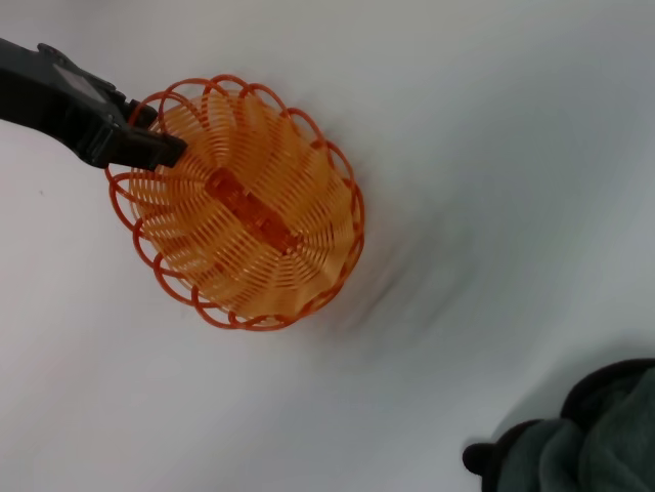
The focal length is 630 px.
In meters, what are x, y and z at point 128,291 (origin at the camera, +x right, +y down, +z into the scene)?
(-0.109, 0.031, 0.381)

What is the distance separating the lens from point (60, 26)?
0.400 m

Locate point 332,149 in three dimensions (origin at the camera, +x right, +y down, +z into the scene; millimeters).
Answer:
(12, -51, 358)

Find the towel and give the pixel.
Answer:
[573,445]

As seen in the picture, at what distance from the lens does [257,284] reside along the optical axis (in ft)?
1.084

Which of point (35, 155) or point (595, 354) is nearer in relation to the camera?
point (595, 354)

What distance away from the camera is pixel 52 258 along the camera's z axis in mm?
395

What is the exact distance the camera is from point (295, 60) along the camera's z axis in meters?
0.368

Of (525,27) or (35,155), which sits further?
(35,155)

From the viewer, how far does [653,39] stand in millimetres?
332

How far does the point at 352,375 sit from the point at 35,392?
0.636 ft

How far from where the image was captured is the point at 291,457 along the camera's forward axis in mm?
356

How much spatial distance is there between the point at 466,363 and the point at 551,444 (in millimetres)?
63

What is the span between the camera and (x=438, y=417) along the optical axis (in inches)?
13.48

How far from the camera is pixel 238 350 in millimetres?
365

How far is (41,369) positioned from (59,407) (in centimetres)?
2.6

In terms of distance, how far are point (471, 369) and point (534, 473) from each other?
0.060m

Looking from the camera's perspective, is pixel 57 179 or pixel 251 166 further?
pixel 57 179
